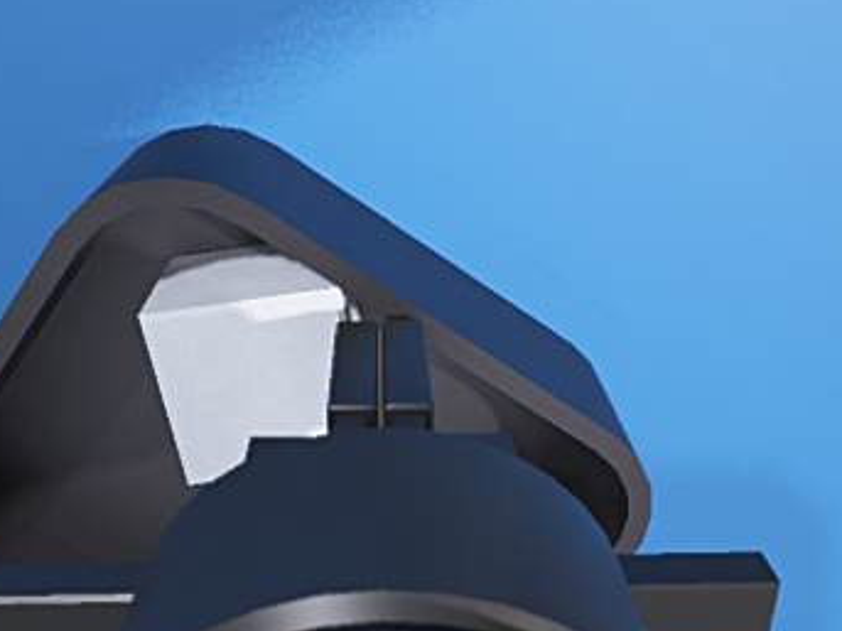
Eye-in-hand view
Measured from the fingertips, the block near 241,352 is 2.8 cm away.
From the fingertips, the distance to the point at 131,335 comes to 6.9 cm.
